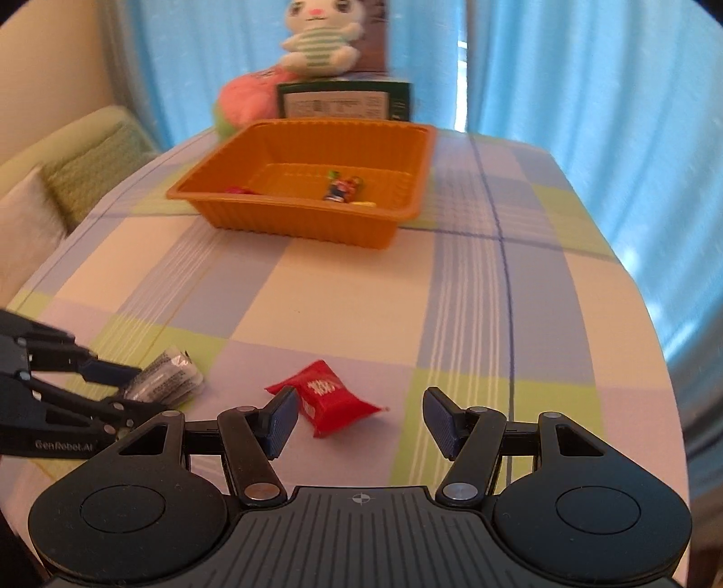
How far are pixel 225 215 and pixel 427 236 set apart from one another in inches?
8.48

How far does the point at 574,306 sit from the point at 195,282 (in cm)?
36.3

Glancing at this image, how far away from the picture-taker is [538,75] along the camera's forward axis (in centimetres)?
51.0

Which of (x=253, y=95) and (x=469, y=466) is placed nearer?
(x=469, y=466)

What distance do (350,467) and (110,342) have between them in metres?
0.247

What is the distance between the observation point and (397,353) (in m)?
0.246

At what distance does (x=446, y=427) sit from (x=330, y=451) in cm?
11.7

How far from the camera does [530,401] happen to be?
21.2 cm

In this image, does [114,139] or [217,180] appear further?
[114,139]

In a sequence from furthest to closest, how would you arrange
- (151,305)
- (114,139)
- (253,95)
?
(114,139) > (253,95) > (151,305)

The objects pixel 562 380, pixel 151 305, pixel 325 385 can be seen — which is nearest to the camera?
pixel 325 385

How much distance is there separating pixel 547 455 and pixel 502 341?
197 millimetres

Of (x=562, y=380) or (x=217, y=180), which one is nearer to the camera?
(x=562, y=380)

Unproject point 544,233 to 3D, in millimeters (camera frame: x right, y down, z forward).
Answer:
(213, -93, 347)

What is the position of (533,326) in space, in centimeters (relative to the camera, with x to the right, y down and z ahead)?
(14.3, 1.1, 25.7)

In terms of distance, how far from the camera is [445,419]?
0.102 meters

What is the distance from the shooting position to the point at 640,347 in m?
0.234

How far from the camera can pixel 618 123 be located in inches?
18.25

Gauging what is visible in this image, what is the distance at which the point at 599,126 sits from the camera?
19.75 inches

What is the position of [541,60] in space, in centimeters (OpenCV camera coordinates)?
(37.1, -52.3, 48.2)

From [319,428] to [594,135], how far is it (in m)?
0.762

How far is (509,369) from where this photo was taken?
23.2 centimetres

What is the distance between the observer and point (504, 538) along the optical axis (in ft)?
0.141
